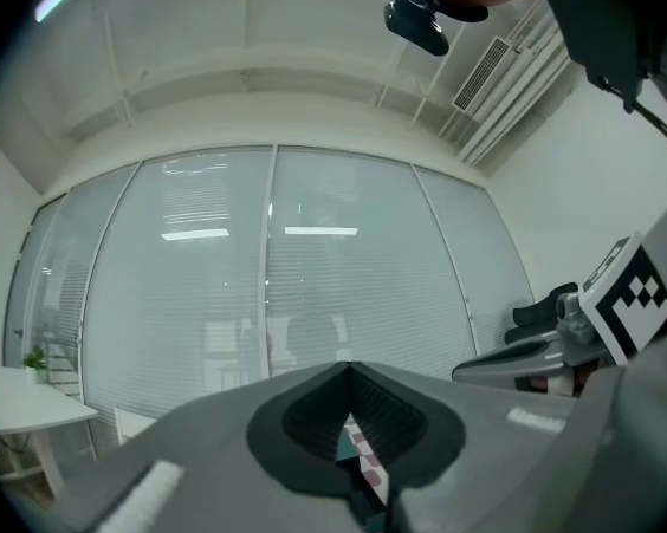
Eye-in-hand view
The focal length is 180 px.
- So how far away from us is the surface at (x=280, y=270) in this picture?
- 741 mm
- distance camera the surface at (x=247, y=318)
- 637 mm
- The surface at (x=280, y=270) from the surface at (x=340, y=249), distance?
- 282 mm
- Pick the farther one: the surface at (x=340, y=249) or the surface at (x=367, y=141).
- the surface at (x=367, y=141)
- What is the distance between the camera and the surface at (x=224, y=240)?
- 737 mm
- Looking from the camera, how much further away is the surface at (x=373, y=136) than the surface at (x=220, y=190)?
- 464 mm
